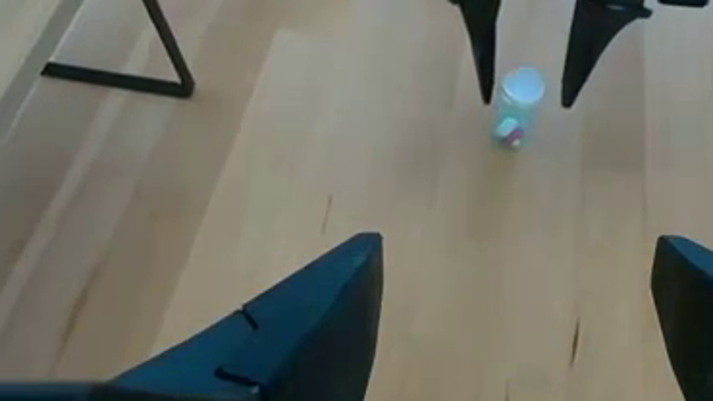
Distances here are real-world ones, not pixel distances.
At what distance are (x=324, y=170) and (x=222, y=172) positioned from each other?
2.60 inches

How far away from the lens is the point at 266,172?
0.428 metres

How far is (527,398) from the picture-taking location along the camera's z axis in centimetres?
35.4

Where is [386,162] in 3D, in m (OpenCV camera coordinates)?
(0.022, -0.026, 0.427)

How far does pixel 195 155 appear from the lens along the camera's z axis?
0.437 meters

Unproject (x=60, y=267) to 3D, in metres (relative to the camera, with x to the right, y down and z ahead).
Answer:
(-0.172, 0.038, 0.406)

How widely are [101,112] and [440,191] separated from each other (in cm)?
23.8

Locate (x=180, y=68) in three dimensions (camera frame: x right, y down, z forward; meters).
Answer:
(-0.114, -0.088, 0.433)

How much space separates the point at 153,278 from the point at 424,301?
0.163 metres

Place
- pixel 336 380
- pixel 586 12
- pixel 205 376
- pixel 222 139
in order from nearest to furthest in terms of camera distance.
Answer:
pixel 205 376
pixel 336 380
pixel 586 12
pixel 222 139

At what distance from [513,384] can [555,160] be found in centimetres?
15.6

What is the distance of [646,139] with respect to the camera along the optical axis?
16.78 inches

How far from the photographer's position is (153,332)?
385mm

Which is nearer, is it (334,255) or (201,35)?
(334,255)

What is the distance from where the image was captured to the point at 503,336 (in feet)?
1.216

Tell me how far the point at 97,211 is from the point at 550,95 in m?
0.316

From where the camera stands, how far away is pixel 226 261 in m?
0.402

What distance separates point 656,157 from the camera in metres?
0.419

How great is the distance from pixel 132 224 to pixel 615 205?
313mm

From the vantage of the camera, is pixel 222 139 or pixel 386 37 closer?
pixel 222 139

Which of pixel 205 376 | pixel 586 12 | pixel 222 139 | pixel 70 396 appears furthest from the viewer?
pixel 222 139

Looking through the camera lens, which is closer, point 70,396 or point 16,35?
point 70,396

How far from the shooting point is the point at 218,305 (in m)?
0.390
